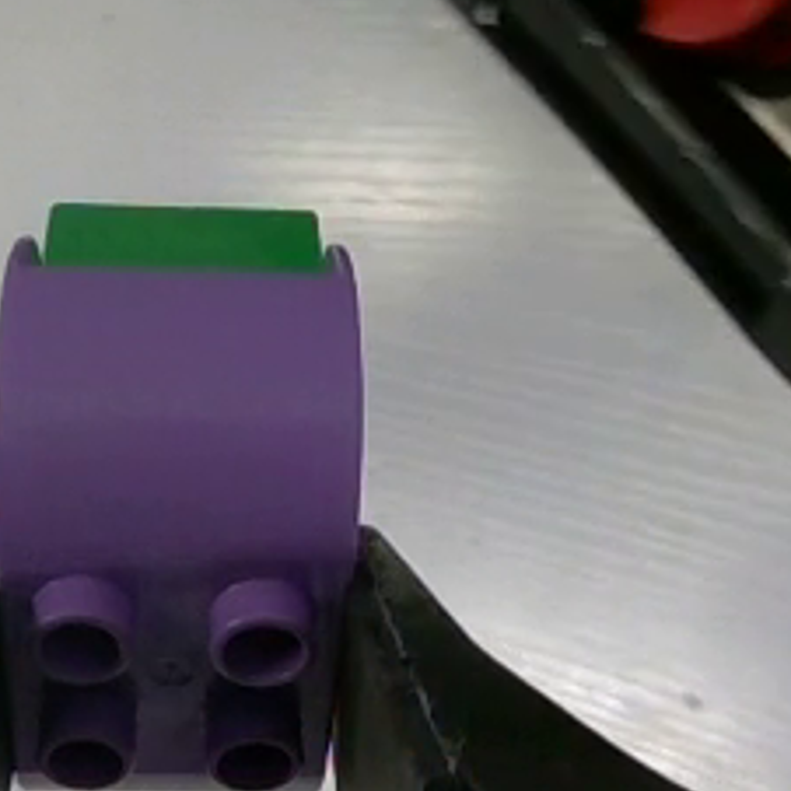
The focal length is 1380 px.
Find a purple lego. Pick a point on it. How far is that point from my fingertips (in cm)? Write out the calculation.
Where the fingertips would meet: at (178, 556), depth ≈ 14.9 cm
Purple lego: at (176, 470), depth ≈ 12.0 cm
Forward = object depth − fingertip depth = 12.0 − 14.9 = -2.9 cm
Right of the fingertips ≈ 0.1 cm
Down from the fingertips ≈ -1.1 cm
Total distance = √(forward² + right² + down²) = √((-2.9)² + 0.1² + (-1.1)²) = 3.1 cm
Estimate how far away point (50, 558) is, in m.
0.122
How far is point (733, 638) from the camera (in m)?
0.288
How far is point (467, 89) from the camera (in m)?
0.332
